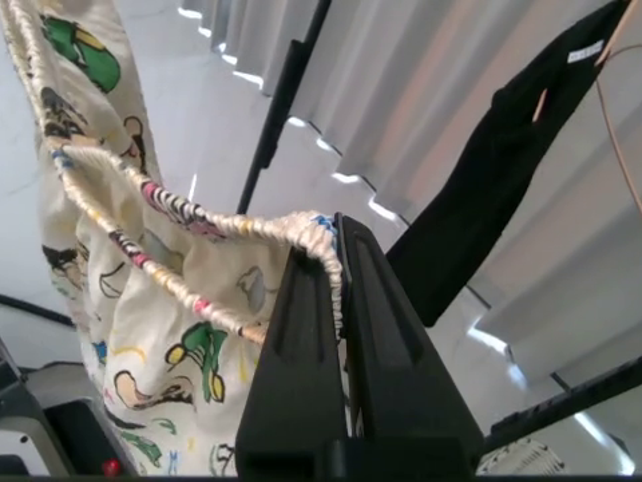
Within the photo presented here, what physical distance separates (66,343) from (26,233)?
1.156 ft

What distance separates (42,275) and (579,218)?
1.31 m

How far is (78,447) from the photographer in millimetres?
682

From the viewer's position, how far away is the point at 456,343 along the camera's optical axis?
131.8 cm

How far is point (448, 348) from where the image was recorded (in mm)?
1331

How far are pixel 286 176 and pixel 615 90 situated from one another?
104.5cm

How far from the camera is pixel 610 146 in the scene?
2.849 feet

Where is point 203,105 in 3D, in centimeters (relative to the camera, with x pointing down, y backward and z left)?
(-54.6, -170.7, 47.2)

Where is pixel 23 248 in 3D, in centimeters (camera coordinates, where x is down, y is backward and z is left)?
(2.0, -110.9, 80.7)

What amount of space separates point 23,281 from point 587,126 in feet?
4.45

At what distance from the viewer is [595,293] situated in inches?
38.43

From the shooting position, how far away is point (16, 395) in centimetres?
43.5

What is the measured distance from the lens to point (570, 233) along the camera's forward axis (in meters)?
0.98

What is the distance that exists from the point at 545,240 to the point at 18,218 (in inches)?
54.19

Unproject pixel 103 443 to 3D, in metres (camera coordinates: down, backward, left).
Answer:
(0.339, -0.692, 0.363)

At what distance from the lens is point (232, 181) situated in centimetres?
152.5

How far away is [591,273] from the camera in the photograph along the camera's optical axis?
971mm

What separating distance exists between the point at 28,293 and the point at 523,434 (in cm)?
114.7
